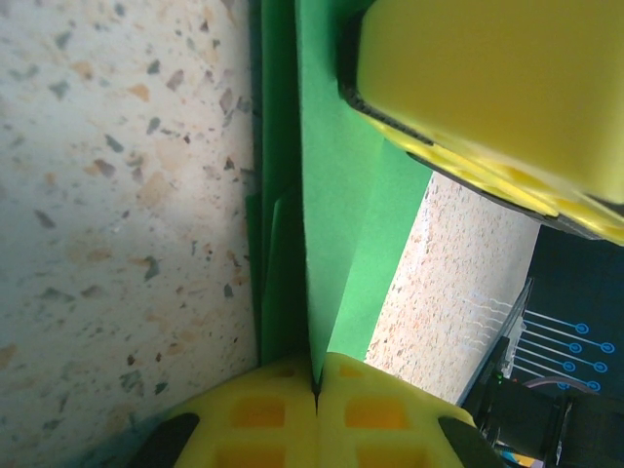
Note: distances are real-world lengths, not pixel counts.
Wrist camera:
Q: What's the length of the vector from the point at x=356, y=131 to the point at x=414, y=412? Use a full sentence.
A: The distance separating the point at x=356, y=131 and the point at x=414, y=412 is roughly 54 millimeters.
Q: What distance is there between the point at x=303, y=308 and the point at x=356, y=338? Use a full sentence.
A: The straight-line distance between the point at x=303, y=308 and the point at x=356, y=338 is 34 millimeters.
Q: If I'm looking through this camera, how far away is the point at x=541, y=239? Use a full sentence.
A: The camera sees the point at x=541, y=239 at a depth of 619 millimeters.
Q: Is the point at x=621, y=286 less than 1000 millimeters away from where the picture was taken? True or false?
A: True
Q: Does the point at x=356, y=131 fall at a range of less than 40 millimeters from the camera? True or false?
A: False
